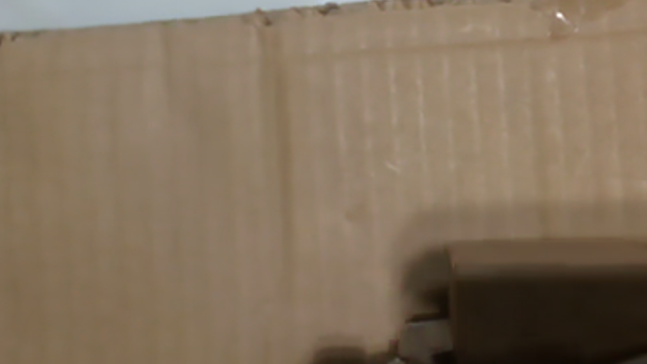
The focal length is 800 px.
**Question:** Estimate the real-world distance between the spot at pixel (168,73) and the spot at pixel (527,0).
(A) 9 inches
(B) 4 inches
(C) 20 inches
(D) 2 inches
**Answer:** B

**Question:** Checking: how far is the spot at pixel (167,232) from my camera right now?
(A) 9 inches
(B) 6 inches
(C) 4 inches
(D) 3 inches
**Answer:** A

**Question:** How far would I have to move to get from the spot at pixel (165,237) to the spot at pixel (578,237) in a straight line?
(A) 3 inches
(B) 8 inches
(C) 5 inches
**Answer:** C

**Question:** camera to the spot at pixel (616,124) distance pls
(A) 6 inches
(B) 9 inches
**Answer:** B

**Question:** What depth would a depth sensor at the camera report for the spot at pixel (168,73)?
(A) 15 inches
(B) 9 inches
**Answer:** B

